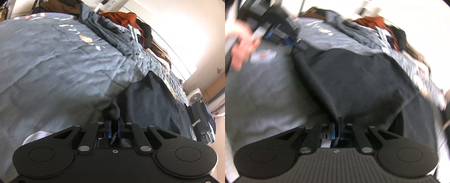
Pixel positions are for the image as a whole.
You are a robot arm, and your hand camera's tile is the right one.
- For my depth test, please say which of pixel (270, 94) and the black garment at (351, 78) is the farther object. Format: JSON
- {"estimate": "black garment at (351, 78)"}
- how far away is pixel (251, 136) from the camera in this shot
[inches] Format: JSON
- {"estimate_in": 4.1}
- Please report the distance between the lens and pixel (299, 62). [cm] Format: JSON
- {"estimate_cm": 20.7}
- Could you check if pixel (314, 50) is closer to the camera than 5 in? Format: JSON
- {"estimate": false}
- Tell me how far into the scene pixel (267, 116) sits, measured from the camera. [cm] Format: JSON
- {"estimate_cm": 13.4}
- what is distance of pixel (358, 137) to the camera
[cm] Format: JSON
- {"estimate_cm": 7.0}
